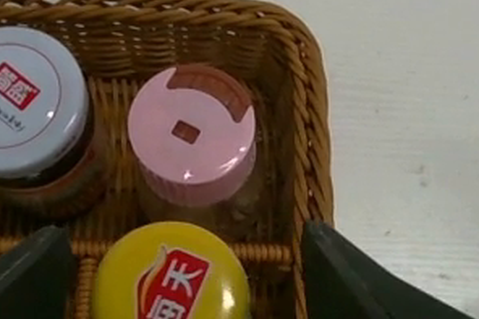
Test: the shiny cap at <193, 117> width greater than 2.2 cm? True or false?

True.

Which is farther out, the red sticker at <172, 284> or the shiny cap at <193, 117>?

The shiny cap.

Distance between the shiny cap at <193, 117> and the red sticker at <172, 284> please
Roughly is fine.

Approx. 0.11 m.

